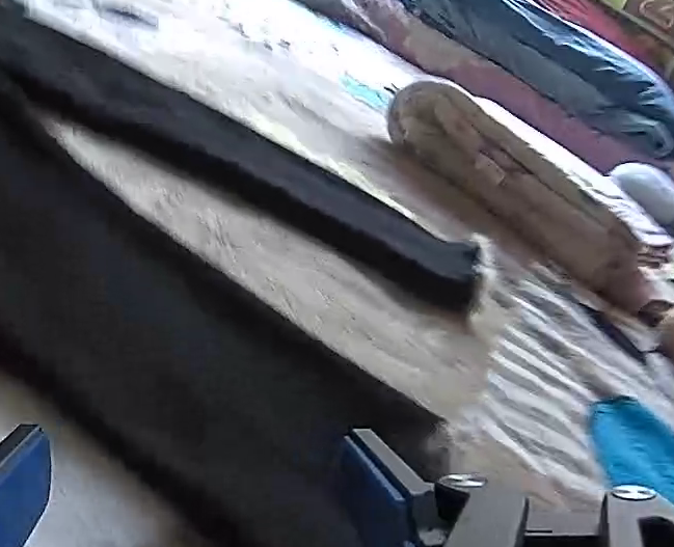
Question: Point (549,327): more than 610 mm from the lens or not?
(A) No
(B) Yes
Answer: A

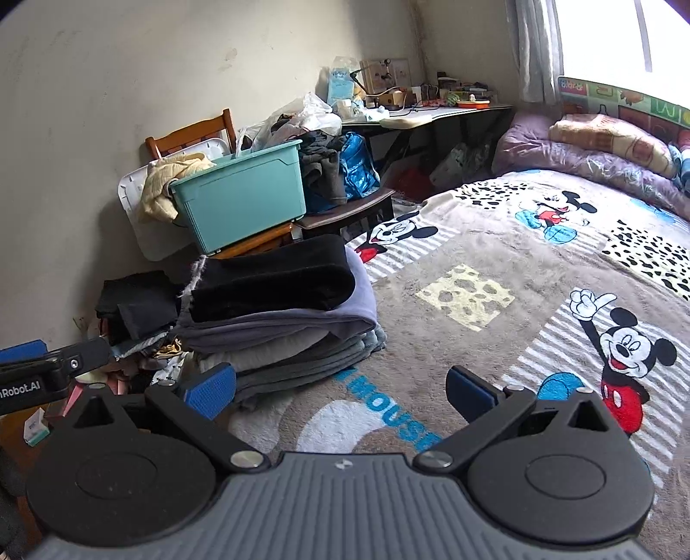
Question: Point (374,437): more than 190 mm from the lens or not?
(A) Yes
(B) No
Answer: A

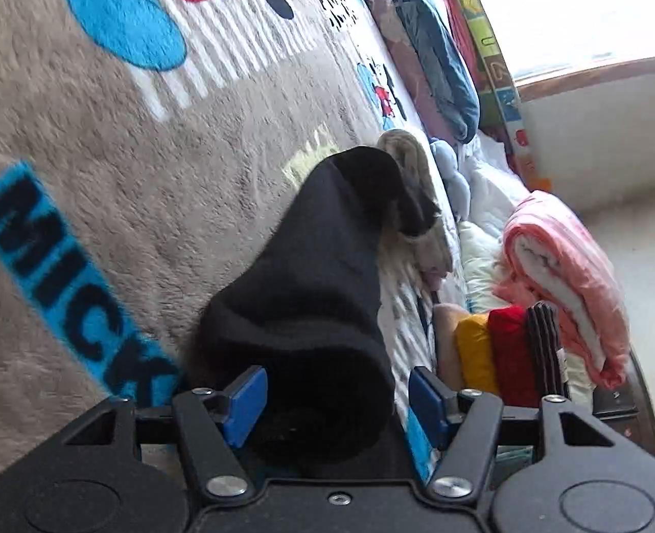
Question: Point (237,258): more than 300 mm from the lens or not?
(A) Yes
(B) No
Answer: B

